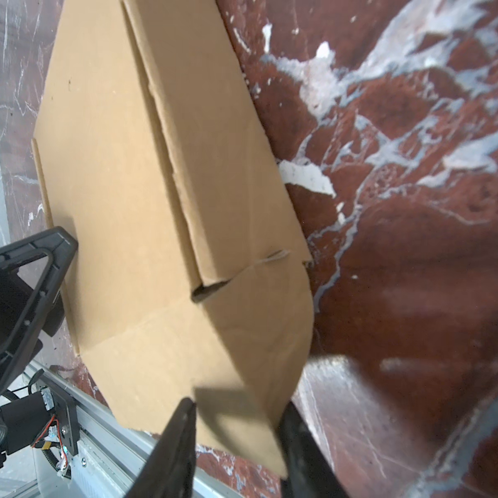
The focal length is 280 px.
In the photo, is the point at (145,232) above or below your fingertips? above
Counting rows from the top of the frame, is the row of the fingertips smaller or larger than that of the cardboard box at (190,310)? larger
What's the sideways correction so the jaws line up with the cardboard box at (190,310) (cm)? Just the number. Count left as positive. 1.3
